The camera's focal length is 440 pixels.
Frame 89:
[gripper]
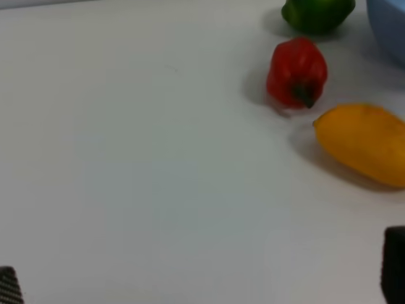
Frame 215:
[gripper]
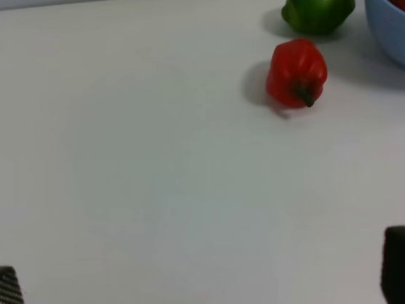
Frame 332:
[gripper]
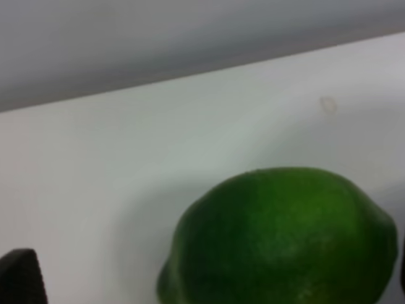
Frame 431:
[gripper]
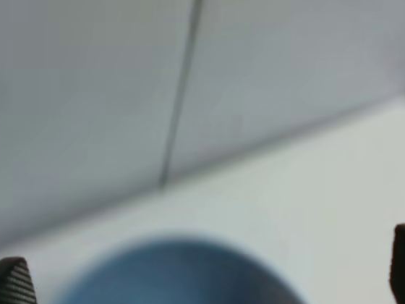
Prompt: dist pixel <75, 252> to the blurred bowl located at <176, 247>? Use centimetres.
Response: 11.8 centimetres

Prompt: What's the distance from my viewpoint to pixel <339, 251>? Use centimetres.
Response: 48.7 centimetres

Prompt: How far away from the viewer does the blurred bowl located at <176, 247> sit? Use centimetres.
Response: 37.8 centimetres

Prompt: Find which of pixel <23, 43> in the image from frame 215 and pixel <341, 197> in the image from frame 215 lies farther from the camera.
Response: pixel <23, 43> in the image from frame 215

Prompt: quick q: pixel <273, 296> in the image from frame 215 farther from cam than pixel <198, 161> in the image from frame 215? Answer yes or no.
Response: no

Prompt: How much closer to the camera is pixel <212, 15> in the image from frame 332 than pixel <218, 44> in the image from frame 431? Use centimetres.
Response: 9.2 centimetres

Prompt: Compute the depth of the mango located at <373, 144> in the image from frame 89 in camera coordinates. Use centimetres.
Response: 33.4 centimetres

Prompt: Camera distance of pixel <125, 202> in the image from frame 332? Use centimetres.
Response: 22.3 centimetres

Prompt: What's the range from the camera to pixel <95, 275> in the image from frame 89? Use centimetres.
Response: 31.6 centimetres

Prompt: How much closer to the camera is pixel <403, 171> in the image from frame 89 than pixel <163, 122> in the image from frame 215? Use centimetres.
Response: 9.0 centimetres

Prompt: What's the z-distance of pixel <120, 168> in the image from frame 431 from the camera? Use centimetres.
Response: 43.0 centimetres

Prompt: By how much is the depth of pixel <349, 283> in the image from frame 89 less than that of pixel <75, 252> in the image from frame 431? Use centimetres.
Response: 12.7 centimetres

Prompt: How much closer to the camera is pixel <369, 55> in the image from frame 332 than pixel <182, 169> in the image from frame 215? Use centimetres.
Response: 11.4 centimetres

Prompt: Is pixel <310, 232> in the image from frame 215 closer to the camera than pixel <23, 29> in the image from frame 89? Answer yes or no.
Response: yes

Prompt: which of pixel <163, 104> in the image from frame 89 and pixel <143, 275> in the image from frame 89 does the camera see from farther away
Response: pixel <163, 104> in the image from frame 89

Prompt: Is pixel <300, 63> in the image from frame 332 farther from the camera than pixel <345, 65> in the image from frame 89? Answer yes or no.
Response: no

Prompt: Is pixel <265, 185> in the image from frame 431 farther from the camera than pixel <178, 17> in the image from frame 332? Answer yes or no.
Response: yes

